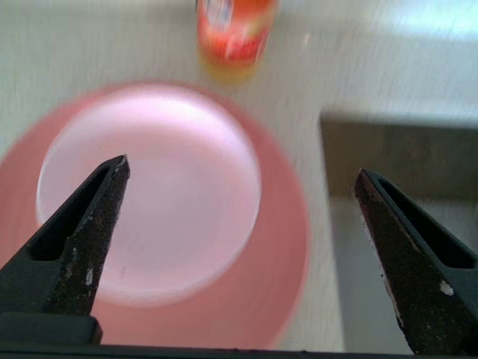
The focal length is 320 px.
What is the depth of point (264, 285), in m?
0.20
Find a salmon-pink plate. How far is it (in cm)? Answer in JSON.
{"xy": [229, 313], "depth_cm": 19.1}
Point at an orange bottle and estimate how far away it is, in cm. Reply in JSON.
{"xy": [233, 20], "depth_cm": 22.6}
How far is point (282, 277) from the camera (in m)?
0.20
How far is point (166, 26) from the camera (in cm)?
29.8
